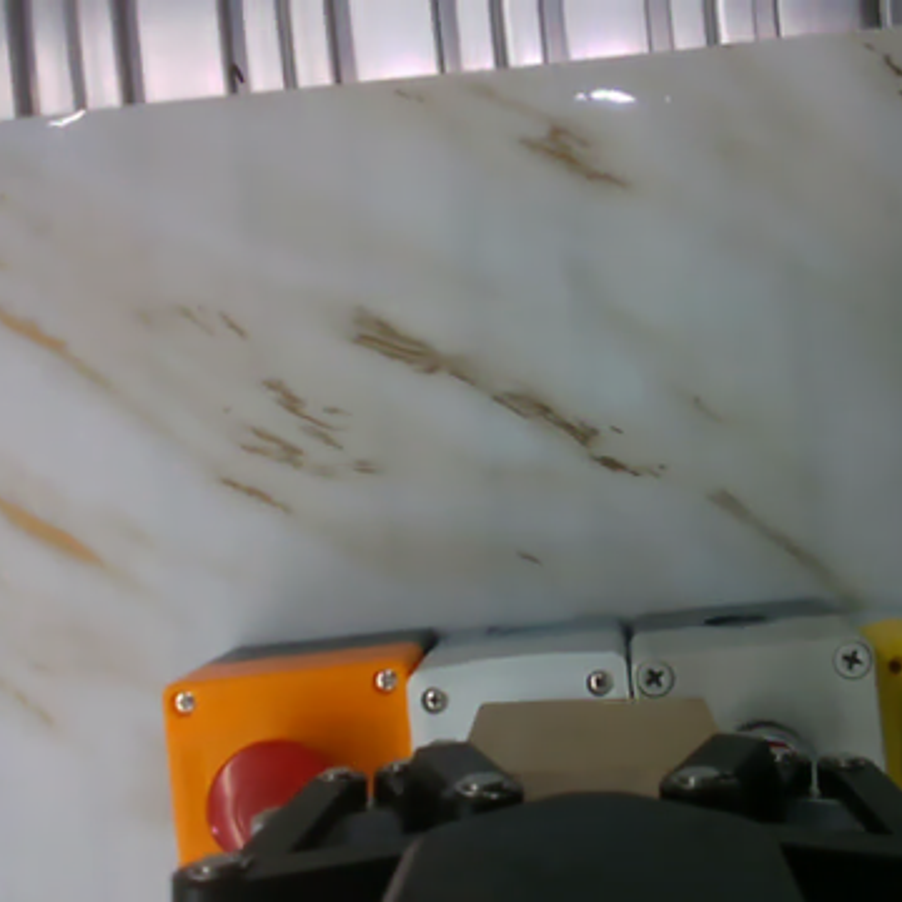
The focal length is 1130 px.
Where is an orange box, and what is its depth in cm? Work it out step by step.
Pixel: (311, 692)
Edge pixels: (171, 779), (421, 652)
Size in the image = √((421 − 171)² + (779 − 652)²) = 280 px
Actual size ≈ 8.7 cm
Depth = focal length × actual size / size in the image = 1130 × 8.7 / 280 = 35.1 cm
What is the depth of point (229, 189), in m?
0.423
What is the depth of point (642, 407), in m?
0.423
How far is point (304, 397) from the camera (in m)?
0.424
